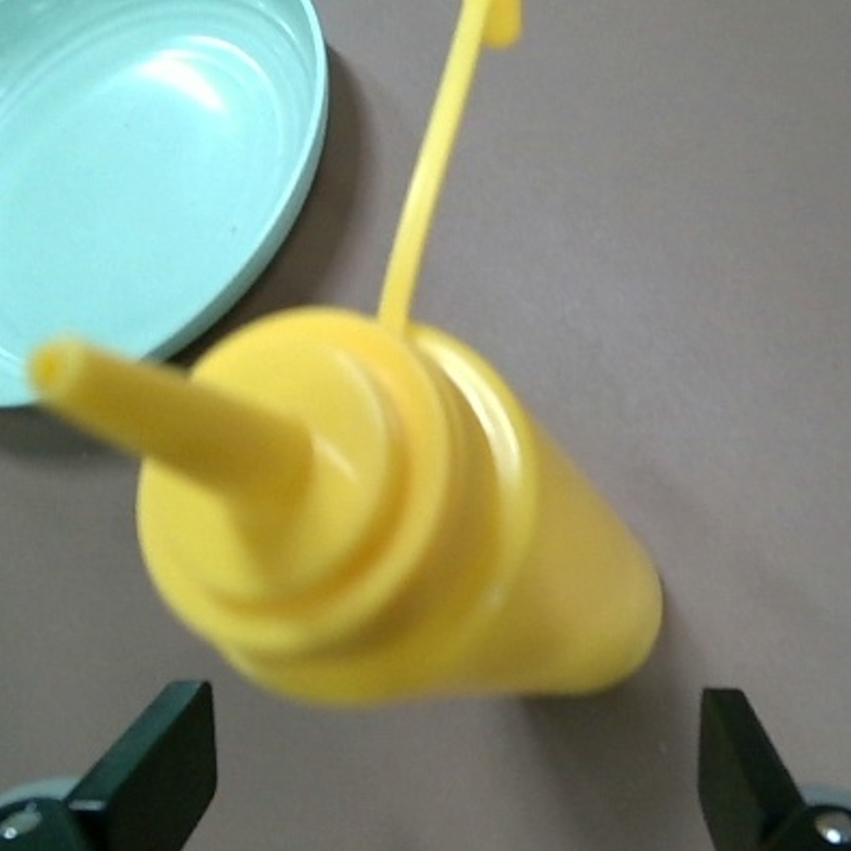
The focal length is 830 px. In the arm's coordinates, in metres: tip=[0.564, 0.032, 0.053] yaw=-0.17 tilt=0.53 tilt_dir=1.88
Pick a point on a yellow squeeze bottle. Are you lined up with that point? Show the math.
Yellow squeeze bottle: pixel (365, 519)
Spot straight below the gripper: (535, 705)
Error right in the image ≈ 0.021 m (as if seen from straight overhead; perspective puts the point's pixel left of the landing spot)
Error up in the image ≈ 0.017 m
Image right, in the arm's axes = (cos(yaw), sin(yaw)) = (cos(-0.17), sin(-0.17)) = (0.986, -0.169)
Image up, in the arm's axes = (-sin(yaw), cos(yaw)) = (0.169, 0.986)
Move = error right * image right + error up * image up = 0.021 * (0.986, -0.169) + 0.017 * (0.169, 0.986) = (0.024, 0.013) m
New position = tip + move = (0.564, 0.032) + (0.024, 0.013) = (0.588, 0.045) m
Length of the move = sqrt(0.024^2 + 0.013^2) = 0.027 m
Lined up (within 0.02 m)? 0.027 >= 0.02, so no
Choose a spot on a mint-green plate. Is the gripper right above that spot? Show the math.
Mint-green plate: pixel (93, 166)
Spot straight below the gripper: (535, 705)
Error right in the image ≈ -0.172 m
Error up in the image ≈ 0.200 m
Image right, in the arm's axes = (cos(yaw), sin(yaw)) = (cos(-0.17), sin(-0.17)) = (0.986, -0.169)
Image up, in the arm's axes = (-sin(yaw), cos(yaw)) = (0.169, 0.986)
Move = error right * image right + error up * image up = -0.172 * (0.986, -0.169) + 0.200 * (0.169, 0.986) = (-0.136, 0.226) m
New position = tip + move = (0.564, 0.032) + (-0.136, 0.226) = (0.428, 0.258) m
Length of the move = sqrt((-0.136)^2 + 0.226^2) = 0.264 m
Lined up (within 0.02 m)? 0.264 >= 0.02, so no
